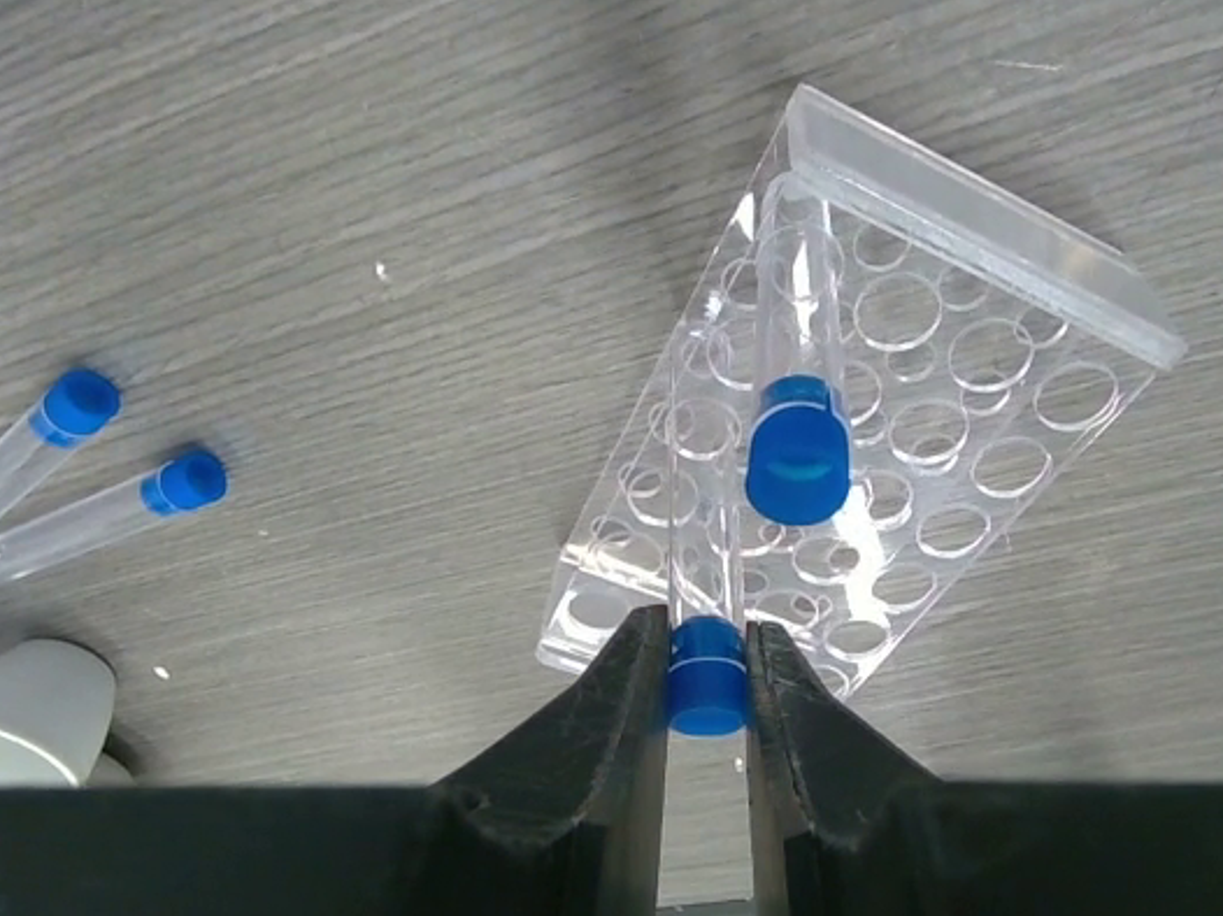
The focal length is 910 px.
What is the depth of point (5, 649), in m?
0.28
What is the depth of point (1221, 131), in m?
0.16
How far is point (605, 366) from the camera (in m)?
0.20
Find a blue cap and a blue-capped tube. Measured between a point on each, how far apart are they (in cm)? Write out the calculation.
Blue cap: pixel (705, 677), depth ≈ 13.5 cm
Blue-capped tube: pixel (80, 403), depth ≈ 20.1 cm
Offset across the image ≈ 14.9 cm
Depth offset = 20.1 - 13.5 = 6.6 cm
Straight-line distance = √(offset across the image² + depth offset²) = √(14.9² + 6.6²) = 16.3 cm
